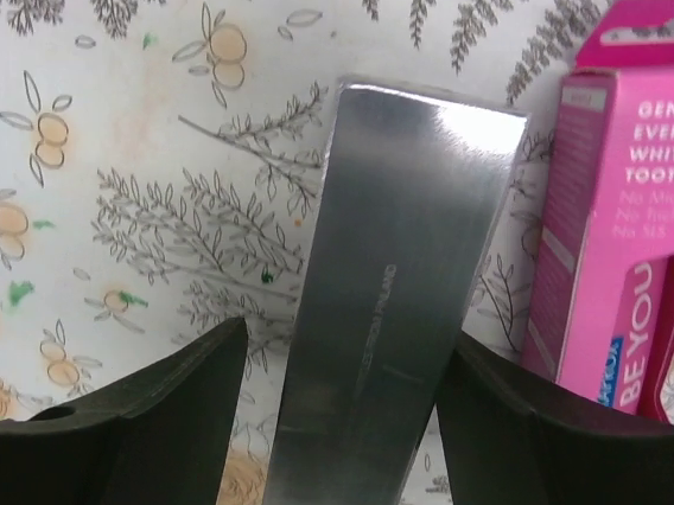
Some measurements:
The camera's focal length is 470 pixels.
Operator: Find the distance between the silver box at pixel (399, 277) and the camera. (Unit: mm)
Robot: 104 mm
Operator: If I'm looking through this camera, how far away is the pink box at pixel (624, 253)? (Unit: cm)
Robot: 10.6 cm
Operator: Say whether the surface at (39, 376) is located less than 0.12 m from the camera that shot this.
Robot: No
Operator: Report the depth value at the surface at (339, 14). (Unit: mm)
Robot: 123 mm
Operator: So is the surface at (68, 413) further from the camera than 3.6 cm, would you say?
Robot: Yes
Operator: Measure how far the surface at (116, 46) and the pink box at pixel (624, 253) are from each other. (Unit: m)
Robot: 0.142 m
